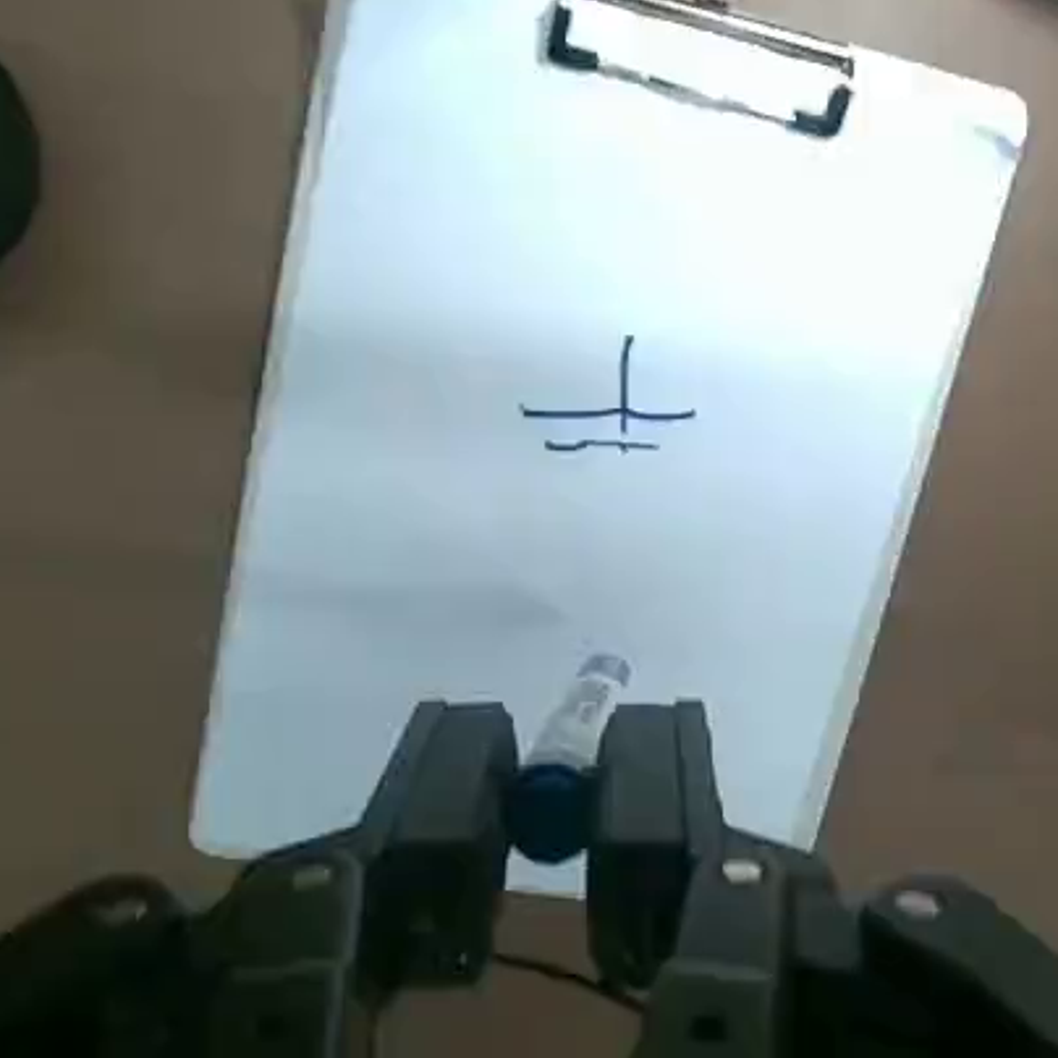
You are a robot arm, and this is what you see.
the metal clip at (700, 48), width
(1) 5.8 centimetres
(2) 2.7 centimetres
2
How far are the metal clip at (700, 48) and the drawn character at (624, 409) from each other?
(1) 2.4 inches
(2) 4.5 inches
2
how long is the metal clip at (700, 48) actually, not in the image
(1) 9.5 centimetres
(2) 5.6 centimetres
1
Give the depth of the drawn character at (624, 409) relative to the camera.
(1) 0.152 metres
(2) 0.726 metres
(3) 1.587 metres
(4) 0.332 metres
4
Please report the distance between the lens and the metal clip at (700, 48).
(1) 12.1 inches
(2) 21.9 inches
1
